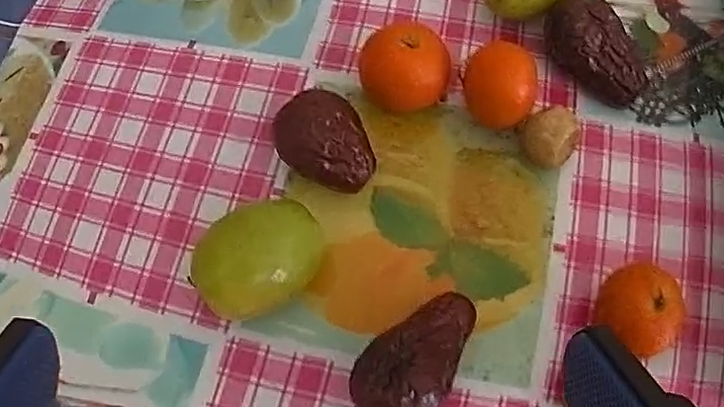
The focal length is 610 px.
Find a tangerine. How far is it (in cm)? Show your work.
Location: (407, 68)
Endpoints: (359, 67), (451, 67)
Apparent size = 451 - 359 = 92 px
Actual size ≈ 3.8 cm
Depth = focal length * actual size / apparent size = 610 * 3.8 / 92 = 25.2 cm
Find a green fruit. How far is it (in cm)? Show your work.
Location: (258, 255)
Endpoints: (201, 294), (314, 218)
Apparent size = sqrt((314 - 201)^2 + (294 - 218)^2) = 136 px
Actual size ≈ 4.8 cm
Depth = focal length * actual size / apparent size = 610 * 4.8 / 136 = 21.5 cm
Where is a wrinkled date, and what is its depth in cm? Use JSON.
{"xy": [407, 366], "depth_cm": 18.6}
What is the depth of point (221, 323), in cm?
22.9
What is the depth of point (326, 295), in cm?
22.9
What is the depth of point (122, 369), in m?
0.222
